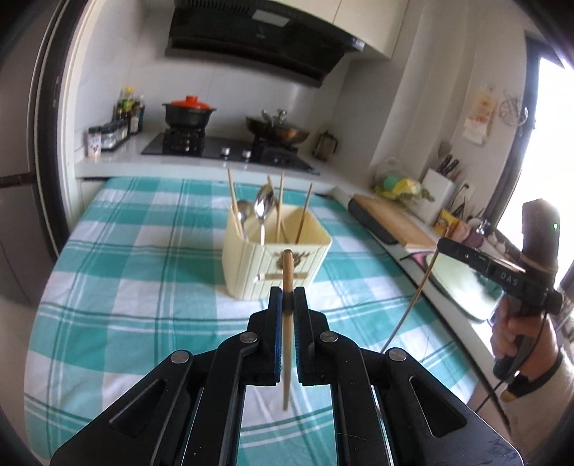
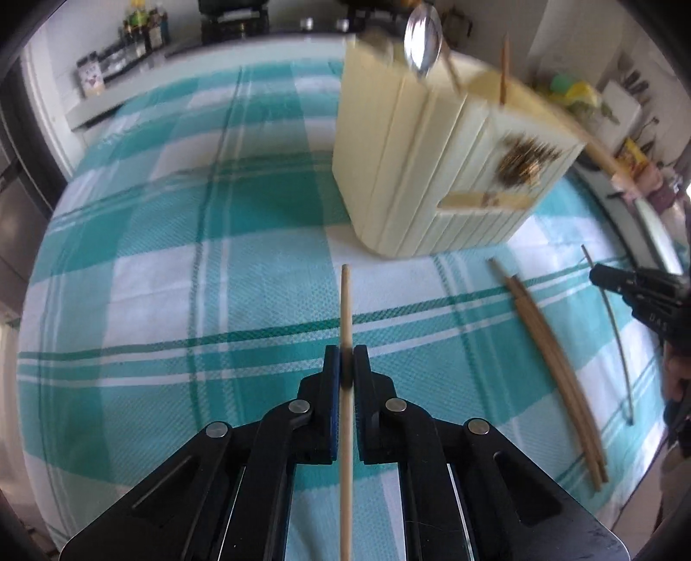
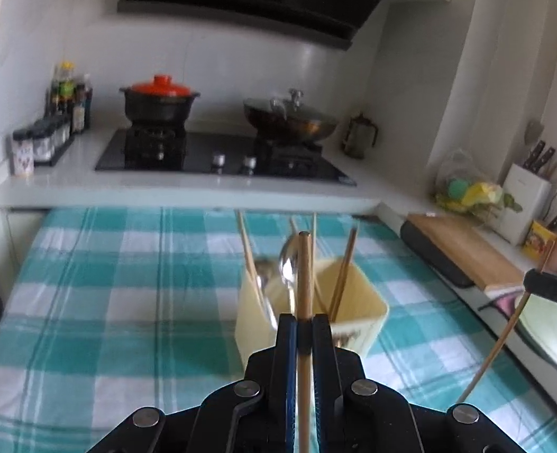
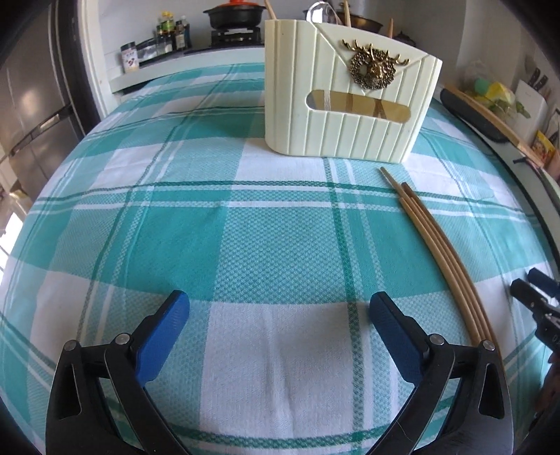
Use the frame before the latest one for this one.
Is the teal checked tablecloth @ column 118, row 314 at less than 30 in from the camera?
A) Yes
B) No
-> A
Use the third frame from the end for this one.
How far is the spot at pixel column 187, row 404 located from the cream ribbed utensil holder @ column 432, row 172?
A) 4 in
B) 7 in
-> B
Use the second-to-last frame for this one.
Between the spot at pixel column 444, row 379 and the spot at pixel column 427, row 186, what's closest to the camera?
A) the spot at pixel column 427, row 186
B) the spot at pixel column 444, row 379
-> B
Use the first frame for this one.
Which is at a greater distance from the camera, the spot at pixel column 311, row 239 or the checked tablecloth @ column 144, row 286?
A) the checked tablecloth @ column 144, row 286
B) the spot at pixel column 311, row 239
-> B
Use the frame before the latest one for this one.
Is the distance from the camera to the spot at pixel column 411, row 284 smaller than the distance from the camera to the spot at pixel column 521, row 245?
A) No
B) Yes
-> B
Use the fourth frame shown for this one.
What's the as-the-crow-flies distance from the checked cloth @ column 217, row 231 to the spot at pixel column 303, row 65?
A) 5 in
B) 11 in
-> A
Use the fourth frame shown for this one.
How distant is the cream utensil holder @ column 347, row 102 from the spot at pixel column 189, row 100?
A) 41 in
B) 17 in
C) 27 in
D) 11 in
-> D
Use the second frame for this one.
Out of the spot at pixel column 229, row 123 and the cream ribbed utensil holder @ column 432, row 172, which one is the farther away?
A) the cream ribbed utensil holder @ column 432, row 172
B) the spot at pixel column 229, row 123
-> B
